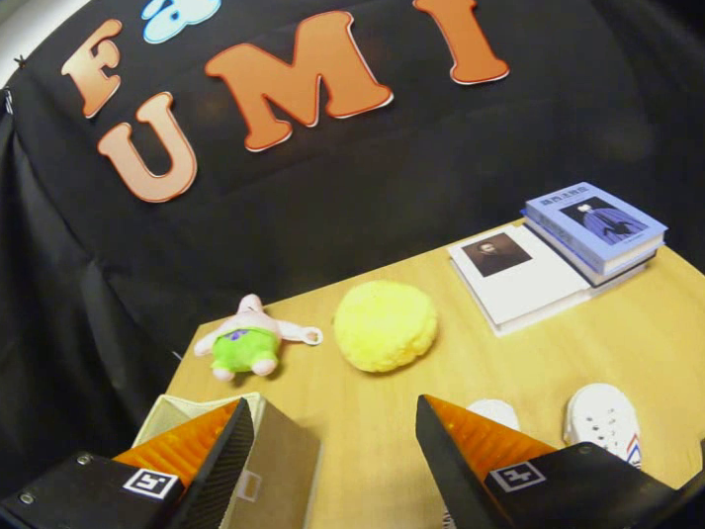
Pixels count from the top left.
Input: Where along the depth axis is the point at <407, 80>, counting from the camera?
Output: roughly 59.0 cm
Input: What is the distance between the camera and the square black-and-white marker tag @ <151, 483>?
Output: roughly 5.9 cm
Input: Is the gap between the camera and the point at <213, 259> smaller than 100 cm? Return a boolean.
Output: true
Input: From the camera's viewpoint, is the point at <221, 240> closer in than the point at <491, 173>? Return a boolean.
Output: false
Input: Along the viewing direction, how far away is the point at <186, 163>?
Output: roughly 69.2 cm
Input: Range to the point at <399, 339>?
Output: roughly 42.3 cm
